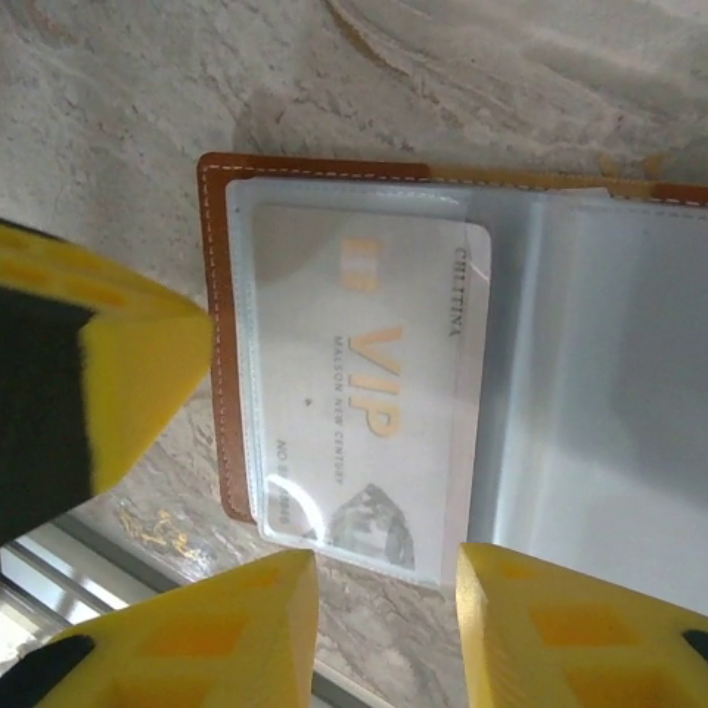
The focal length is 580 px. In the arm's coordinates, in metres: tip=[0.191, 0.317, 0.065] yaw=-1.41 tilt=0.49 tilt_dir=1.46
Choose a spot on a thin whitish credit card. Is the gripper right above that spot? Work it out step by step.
Thin whitish credit card: pixel (370, 301)
Going straight down, the gripper lands at: (466, 466)
Error right in the image ≈ -0.022 m
Error up in the image ≈ 0.036 m
Image right, in the arm's axes = (cos(yaw), sin(yaw)) = (cos(-1.41), sin(-1.41)) = (0.160, -0.987)
Image up, in the arm's axes = (-sin(yaw), cos(yaw)) = (0.987, 0.160)
Move = error right · image right + error up · image up = -0.022 · (0.160, -0.987) + 0.036 · (0.987, 0.160) = (0.032, 0.027) m
Target = tip + move = (0.191, 0.317) + (0.032, 0.027) = (0.223, 0.344) m
Distance to move = √(0.032² + 0.027²) = 0.042 m
Lined up (within 0.02 m)? 0.042 ≥ 0.02, so no
